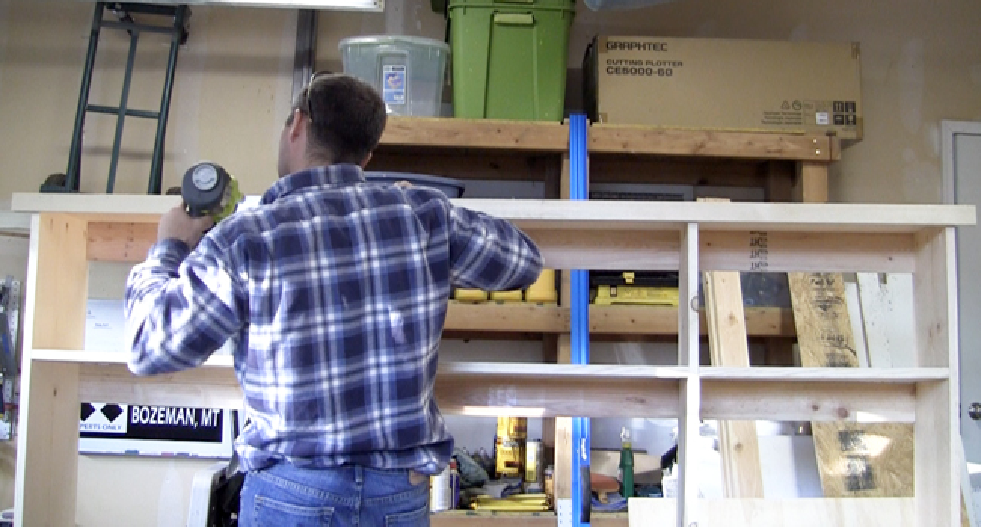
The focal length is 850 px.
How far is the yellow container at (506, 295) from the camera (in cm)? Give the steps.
Opposite edges: (489, 297), (523, 295)
Actual size ≈ 11.5 cm
Apparent size = √((523 - 489)² + (297 - 295)²) = 34 px
Distance = focal length · actual size / apparent size = 850 · 11.5 / 34 = 287.5 cm
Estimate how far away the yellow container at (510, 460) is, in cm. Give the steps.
Opposite edges: (509, 438), (509, 477)
Actual size ≈ 14.1 cm
Apparent size = 477 - 438 = 39 px
Distance = focal length · actual size / apparent size = 850 · 14.1 / 39 = 307.3 cm
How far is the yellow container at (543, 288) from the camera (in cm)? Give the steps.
Opposite edges: (544, 269), (543, 304)
Actual size ≈ 11.6 cm
Apparent size = √((544 - 543)² + (304 - 269)²) = 35 px
Distance = focal length · actual size / apparent size = 850 · 11.6 / 35 = 281.7 cm
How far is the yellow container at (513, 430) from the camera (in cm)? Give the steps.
Opposite edges: (496, 429), (527, 429)
Actual size ≈ 11.2 cm
Apparent size = 527 - 496 = 31 px
Distance = focal length · actual size / apparent size = 850 · 11.2 / 31 = 307.1 cm
